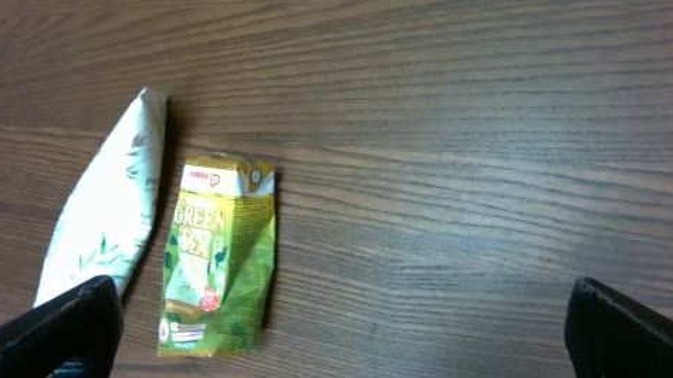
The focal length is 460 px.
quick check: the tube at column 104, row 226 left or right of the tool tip My answer: left.
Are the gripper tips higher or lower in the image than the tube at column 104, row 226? The gripper tips are lower in the image.
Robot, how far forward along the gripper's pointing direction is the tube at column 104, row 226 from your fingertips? Close to 19.7cm.
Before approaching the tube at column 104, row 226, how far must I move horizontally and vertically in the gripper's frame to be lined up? Move the gripper 17.0cm to the left and 12.6cm down.
